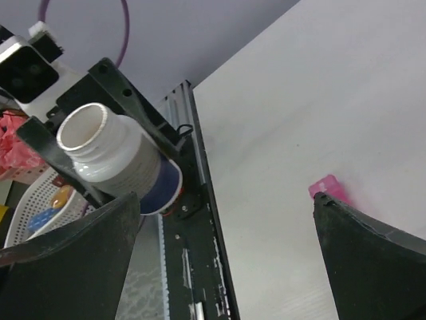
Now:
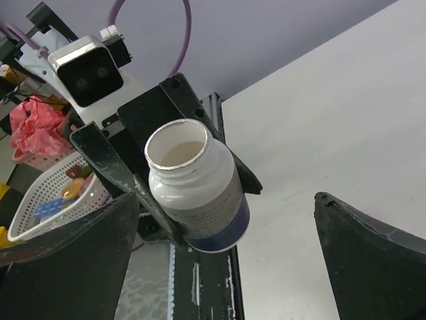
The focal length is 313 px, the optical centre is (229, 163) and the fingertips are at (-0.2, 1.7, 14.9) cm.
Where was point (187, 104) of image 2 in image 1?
[115, 87]
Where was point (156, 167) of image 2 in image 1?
[65, 149]
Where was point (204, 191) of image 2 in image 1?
[115, 163]
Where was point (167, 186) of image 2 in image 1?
[83, 164]
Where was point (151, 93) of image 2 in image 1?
[84, 82]
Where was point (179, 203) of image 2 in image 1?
[100, 177]
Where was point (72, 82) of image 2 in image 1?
[8, 83]
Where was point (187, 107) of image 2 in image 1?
[116, 89]
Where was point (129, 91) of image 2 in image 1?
[66, 82]
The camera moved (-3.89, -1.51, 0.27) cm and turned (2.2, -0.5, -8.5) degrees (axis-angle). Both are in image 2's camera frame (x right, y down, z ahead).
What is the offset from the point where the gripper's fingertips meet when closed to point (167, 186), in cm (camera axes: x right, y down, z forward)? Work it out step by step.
Same point in image 1: (83, 164)
Lens distortion: small
Without the rotation = (83, 164) rotated by (-2.2, 0.5, 8.5) degrees = (87, 155)
Parallax in x = 87 - 167 = -80 px
Pixels from centre = 87 - 229 = -142 px
Depth = (focal length · move right - pixels from centre · move ahead) / parallax = (313 · (-3.89) - (-142) · 0.27) / (-80) = (-1217.57 - (-38.34)) / (-80) = -1179.23 / (-80) = 14.7 cm
Right of the camera = (x - centre x) · depth / focal length = (167 - 229) · 14.7 / 313 = -2.9 cm
Down from the camera = (y - centre y) · depth / focal length = (186 - 163) · 14.7 / 313 = 1.1 cm
Offset = (right, down, depth) - fingertips = (-2.9, 1.1, 14.7) - (-0.2, 1.7, 14.9) = (-2.7, -0.6, -0.2) cm
Would closing now pinch that exact spot? maybe
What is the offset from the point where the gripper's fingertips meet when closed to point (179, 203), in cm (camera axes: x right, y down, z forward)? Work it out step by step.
Same point in image 1: (100, 177)
Lens distortion: small
Without the rotation = (100, 177) rotated by (-2.2, 0.5, 8.5) degrees = (101, 170)
Parallax in x = 101 - 179 = -78 px
Pixels from centre = 101 - 229 = -128 px
Depth = (focal length · move right - pixels from centre · move ahead) / parallax = (313 · (-3.89) - (-128) · 0.27) / (-78) = (-1217.57 - (-34.56)) / (-78) = -1183.01 / (-78) = 15.2 cm
Right of the camera = (x - centre x) · depth / focal length = (179 - 229) · 15.2 / 313 = -2.4 cm
Down from the camera = (y - centre y) · depth / focal length = (203 - 163) · 15.2 / 313 = 1.9 cm
Offset = (right, down, depth) - fingertips = (-2.4, 1.9, 15.2) - (-0.2, 1.7, 14.9) = (-2.2, 0.2, 0.3) cm
Would closing now pinch that exact spot? maybe
